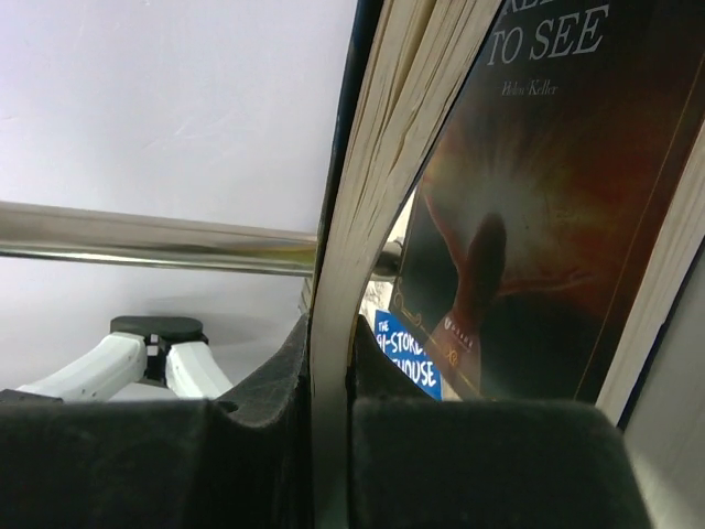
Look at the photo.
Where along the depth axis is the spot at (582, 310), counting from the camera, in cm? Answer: Close to 12.5cm.
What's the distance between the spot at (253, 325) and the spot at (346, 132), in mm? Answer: The distance is about 710mm.
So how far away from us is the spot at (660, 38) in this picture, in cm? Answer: Maybe 10.7cm.
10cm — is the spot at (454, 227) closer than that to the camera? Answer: No.
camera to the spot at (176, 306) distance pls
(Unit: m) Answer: Somewhere near 0.685m.
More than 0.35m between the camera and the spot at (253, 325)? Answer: Yes.
